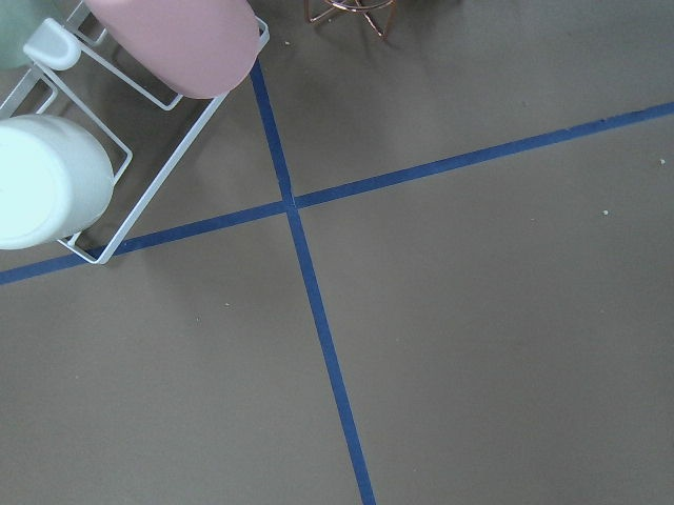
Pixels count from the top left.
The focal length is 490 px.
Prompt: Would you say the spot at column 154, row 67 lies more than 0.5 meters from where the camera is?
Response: no

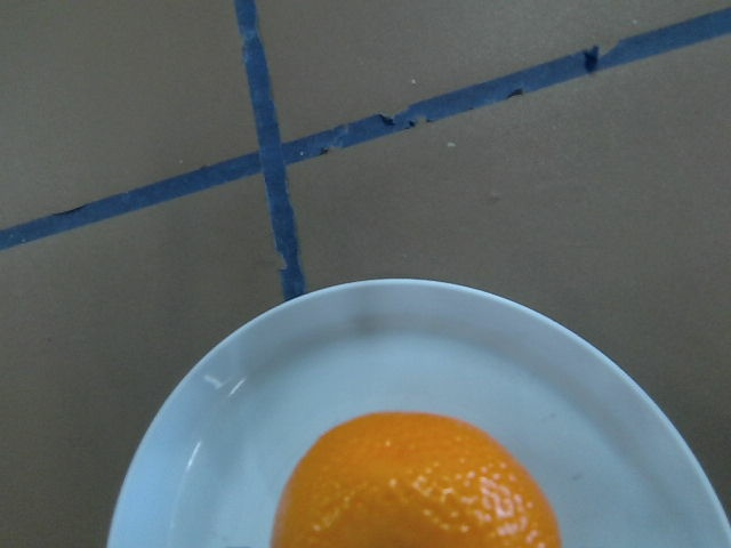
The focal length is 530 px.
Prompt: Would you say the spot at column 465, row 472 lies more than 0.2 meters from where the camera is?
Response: no

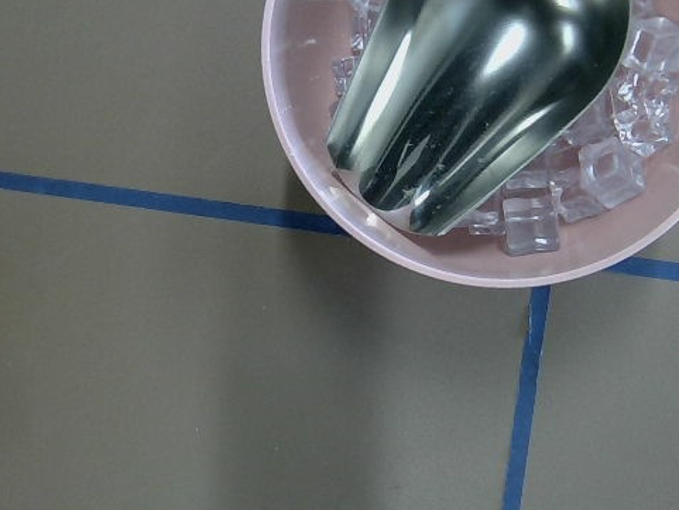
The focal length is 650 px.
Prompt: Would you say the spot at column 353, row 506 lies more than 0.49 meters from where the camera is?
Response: no

